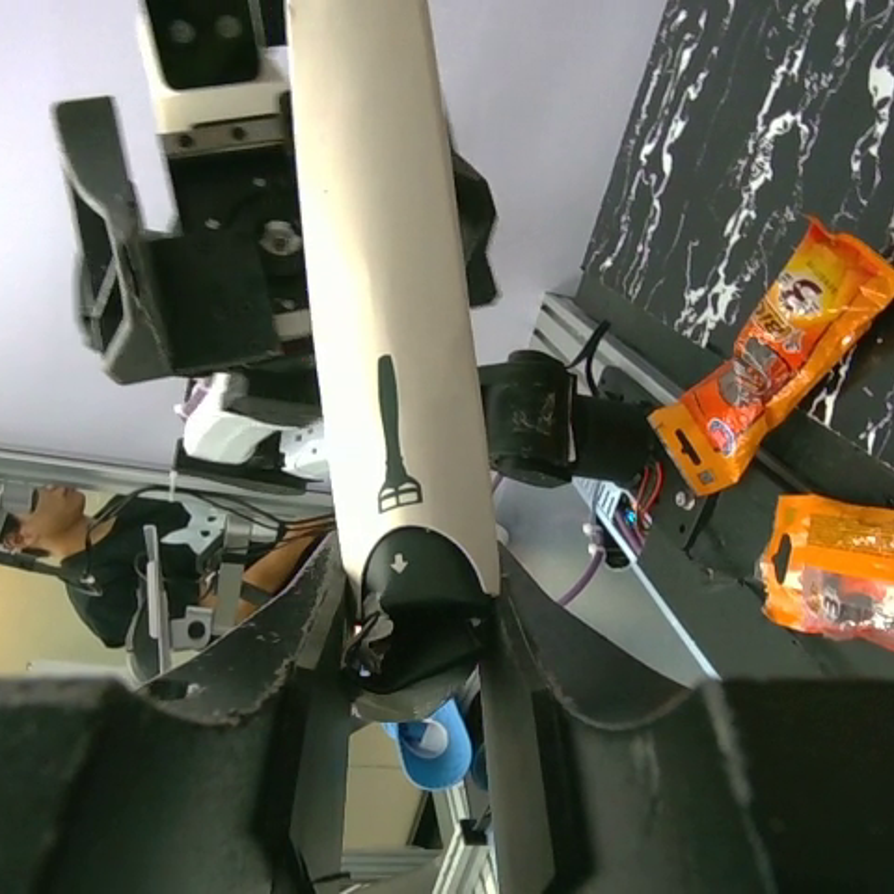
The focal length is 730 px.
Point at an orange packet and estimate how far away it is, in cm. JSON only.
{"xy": [837, 284], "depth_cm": 36.7}
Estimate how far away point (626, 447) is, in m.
0.532
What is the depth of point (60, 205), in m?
0.704
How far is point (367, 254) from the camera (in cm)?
12.6
